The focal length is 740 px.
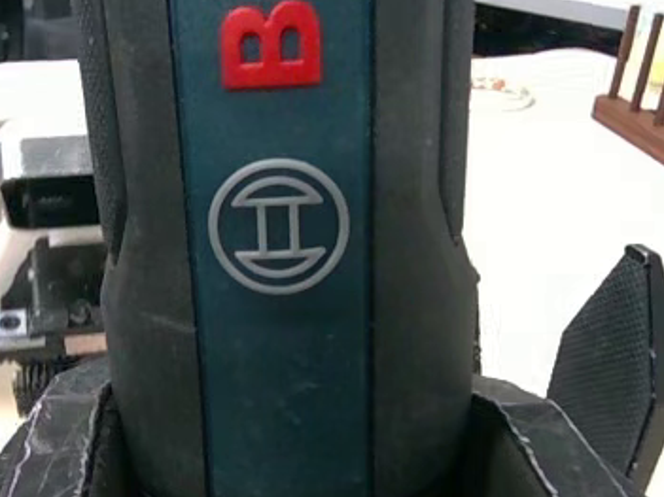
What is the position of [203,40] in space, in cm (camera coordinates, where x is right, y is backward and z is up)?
(-1.1, -6.1, 1.7)

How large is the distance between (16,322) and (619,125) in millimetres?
603

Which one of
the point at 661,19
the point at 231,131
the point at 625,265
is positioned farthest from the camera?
the point at 661,19

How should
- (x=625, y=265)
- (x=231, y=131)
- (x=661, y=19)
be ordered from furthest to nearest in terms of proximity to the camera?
(x=661, y=19) > (x=625, y=265) > (x=231, y=131)

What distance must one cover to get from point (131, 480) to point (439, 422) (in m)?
0.032

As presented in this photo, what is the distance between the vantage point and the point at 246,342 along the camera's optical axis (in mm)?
65

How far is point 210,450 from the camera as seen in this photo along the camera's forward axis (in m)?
0.068

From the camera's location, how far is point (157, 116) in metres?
0.062

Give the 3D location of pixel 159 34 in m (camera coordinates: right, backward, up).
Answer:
(-0.014, -0.061, 0.018)

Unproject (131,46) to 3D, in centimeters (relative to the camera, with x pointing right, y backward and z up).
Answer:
(-1.7, -6.1, 1.7)

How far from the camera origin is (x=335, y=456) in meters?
0.069

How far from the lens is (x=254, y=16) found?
0.060 m

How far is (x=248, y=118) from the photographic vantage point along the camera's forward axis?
0.062 m

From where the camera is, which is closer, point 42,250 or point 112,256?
point 112,256

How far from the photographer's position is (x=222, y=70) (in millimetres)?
61

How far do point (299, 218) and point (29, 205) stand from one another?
12.8cm

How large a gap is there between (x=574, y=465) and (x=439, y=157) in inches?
1.19

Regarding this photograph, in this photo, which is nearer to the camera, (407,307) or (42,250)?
(407,307)

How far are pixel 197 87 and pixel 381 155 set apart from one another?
16 mm

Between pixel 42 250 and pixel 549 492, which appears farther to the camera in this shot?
pixel 42 250

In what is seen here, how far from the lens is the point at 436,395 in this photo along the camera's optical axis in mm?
72

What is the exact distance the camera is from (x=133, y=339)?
0.221 ft
